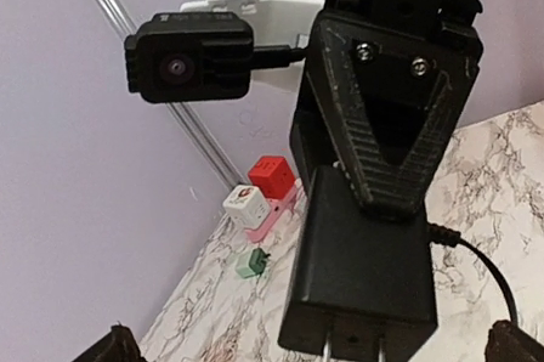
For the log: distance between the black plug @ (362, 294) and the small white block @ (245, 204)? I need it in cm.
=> 62.1
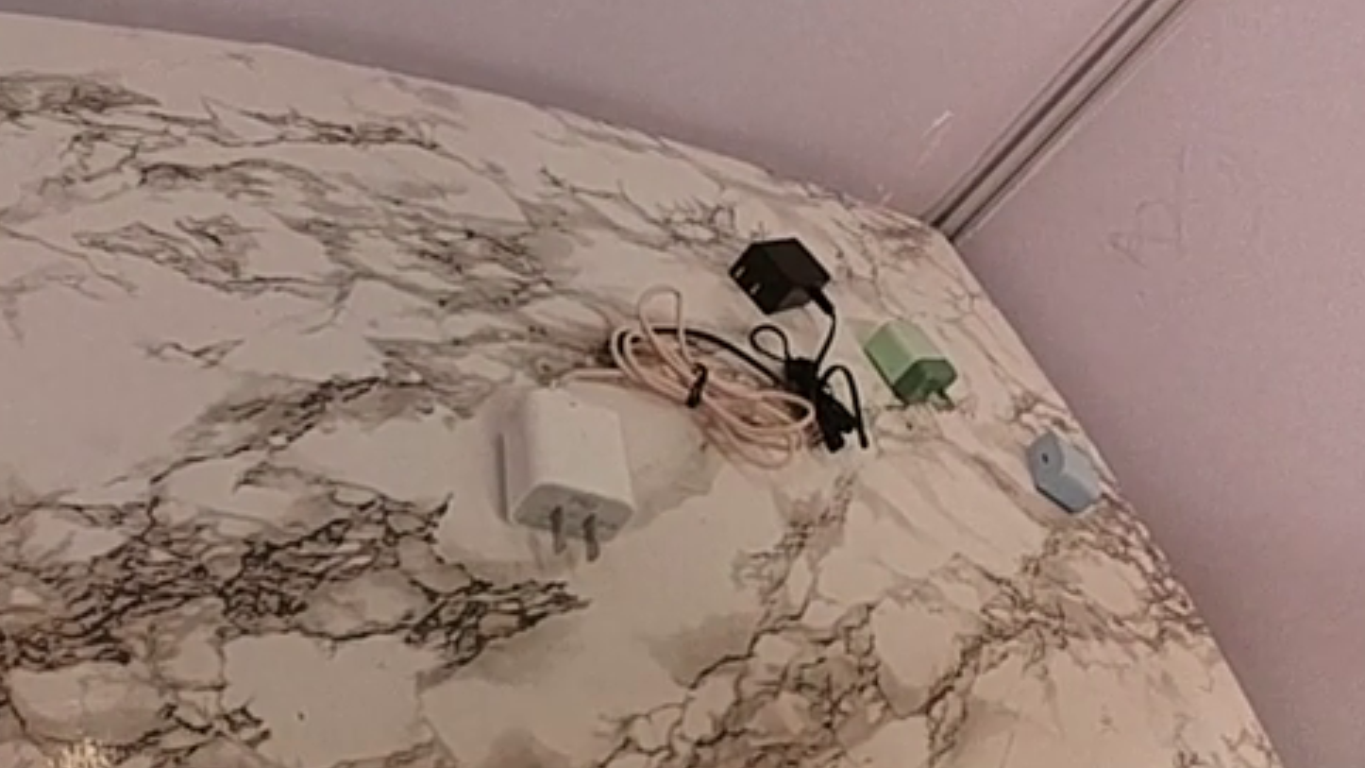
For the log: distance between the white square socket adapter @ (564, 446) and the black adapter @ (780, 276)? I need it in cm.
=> 23.5
